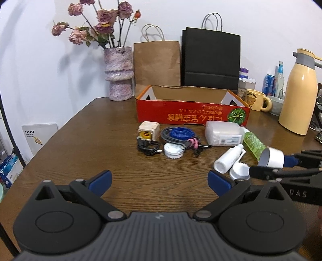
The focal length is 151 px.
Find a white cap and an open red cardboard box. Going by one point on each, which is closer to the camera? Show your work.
White cap: at (173, 151), depth ≈ 29.0 cm
Open red cardboard box: at (191, 115), depth ≈ 40.6 cm
Compare the depths: 29.0 < 40.6
Closer: white cap
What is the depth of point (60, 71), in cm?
66.3
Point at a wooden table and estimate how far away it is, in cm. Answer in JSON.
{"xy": [100, 145], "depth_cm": 33.9}
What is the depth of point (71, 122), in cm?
45.6
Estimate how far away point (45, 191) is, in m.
0.070
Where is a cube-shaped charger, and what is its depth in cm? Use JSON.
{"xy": [148, 131], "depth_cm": 34.0}
